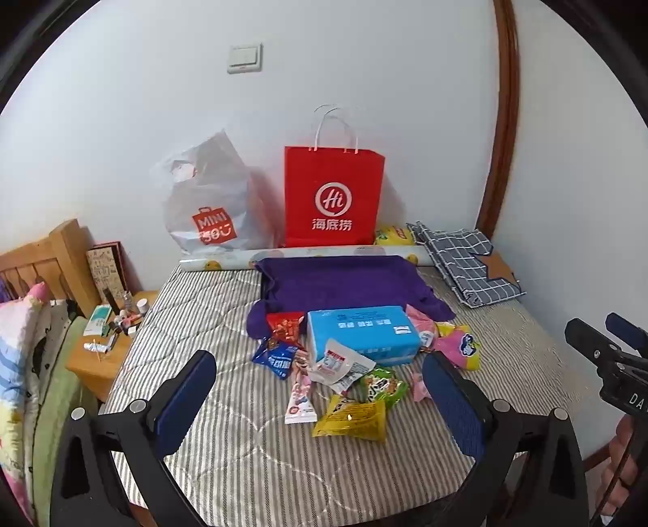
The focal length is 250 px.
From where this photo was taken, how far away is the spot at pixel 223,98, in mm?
Roughly 462 mm.

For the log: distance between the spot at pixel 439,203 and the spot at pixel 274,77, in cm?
Roughly 61 cm.

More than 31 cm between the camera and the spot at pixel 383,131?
Yes.

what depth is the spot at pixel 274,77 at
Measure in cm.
Roughly 45 cm.

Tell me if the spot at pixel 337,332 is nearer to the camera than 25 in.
Yes.

